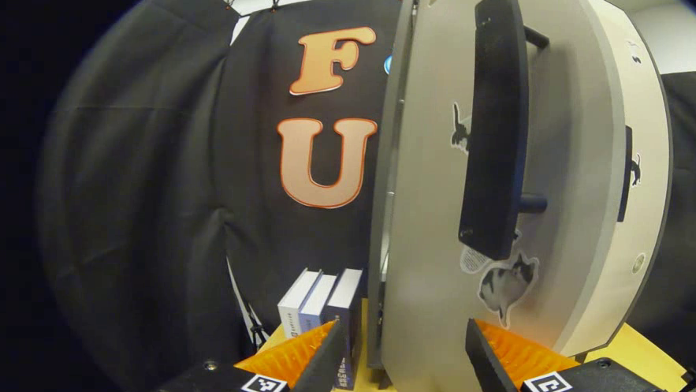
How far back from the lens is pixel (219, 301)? ~742 mm
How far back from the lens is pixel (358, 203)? ~731 mm
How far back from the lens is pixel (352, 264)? ~755 mm
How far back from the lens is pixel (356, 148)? ~719 mm
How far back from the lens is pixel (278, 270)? ~816 mm
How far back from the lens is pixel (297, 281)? ~427 mm
